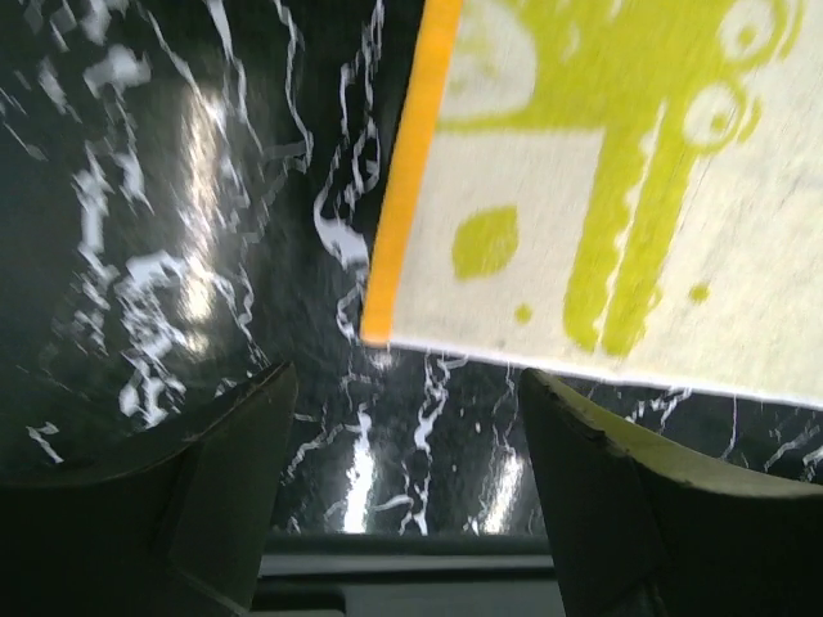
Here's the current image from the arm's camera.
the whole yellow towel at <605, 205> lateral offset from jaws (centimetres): 9.1 to the right
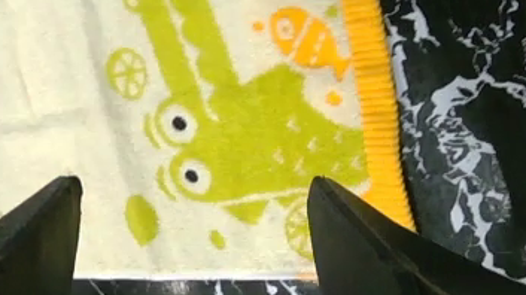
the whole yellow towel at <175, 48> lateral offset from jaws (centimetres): 1.2 to the left
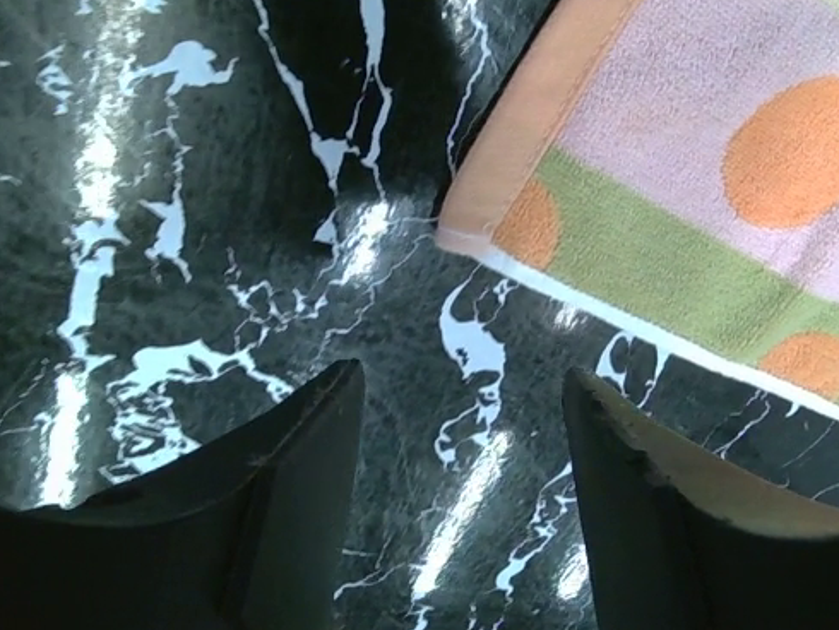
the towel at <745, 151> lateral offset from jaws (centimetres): 7.4 to the right
